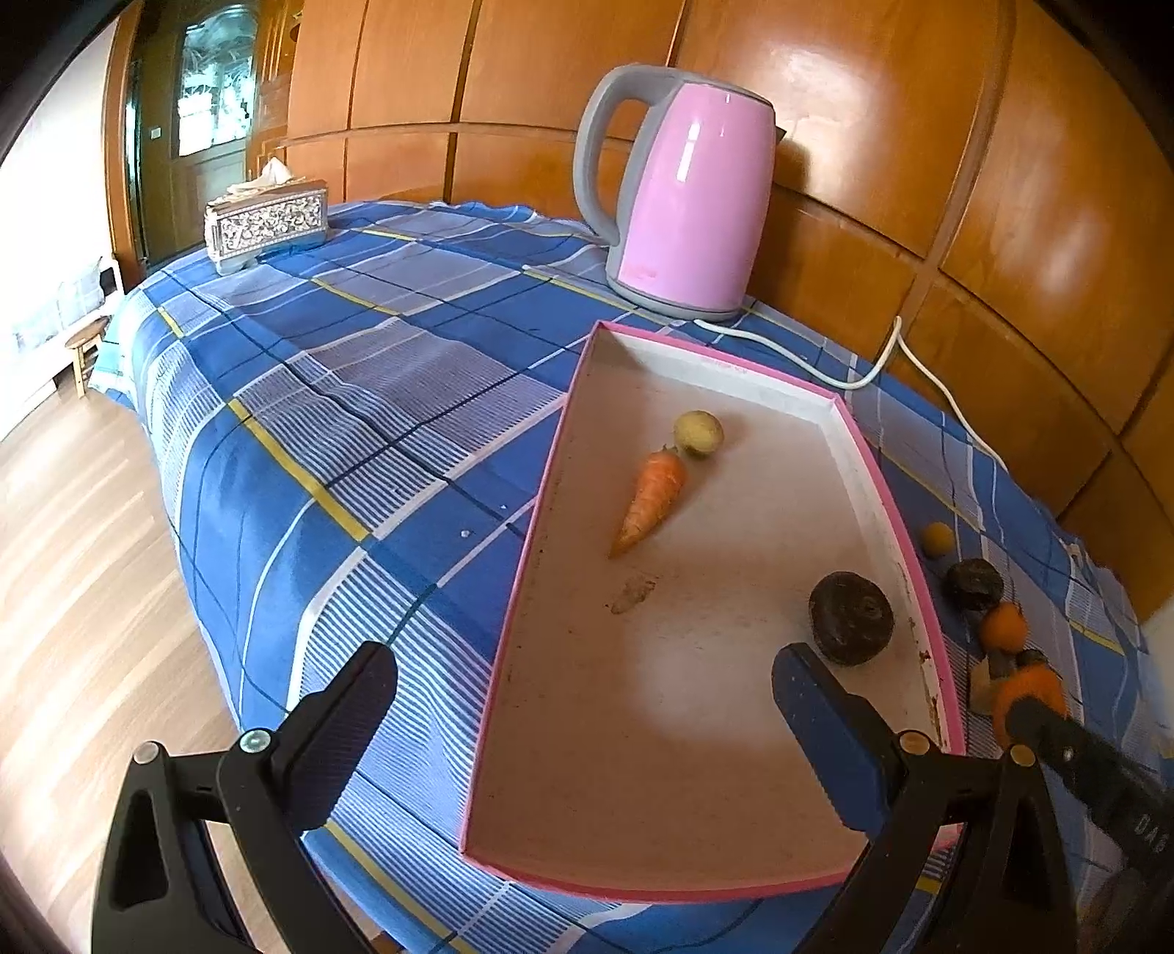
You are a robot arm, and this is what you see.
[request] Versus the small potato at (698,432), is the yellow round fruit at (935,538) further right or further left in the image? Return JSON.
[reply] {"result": "right"}
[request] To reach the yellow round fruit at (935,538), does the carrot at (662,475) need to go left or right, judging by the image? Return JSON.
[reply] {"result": "right"}
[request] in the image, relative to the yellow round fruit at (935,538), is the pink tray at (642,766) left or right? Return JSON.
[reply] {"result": "left"}
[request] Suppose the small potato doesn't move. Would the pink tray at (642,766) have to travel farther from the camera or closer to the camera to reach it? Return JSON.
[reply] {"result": "farther"}
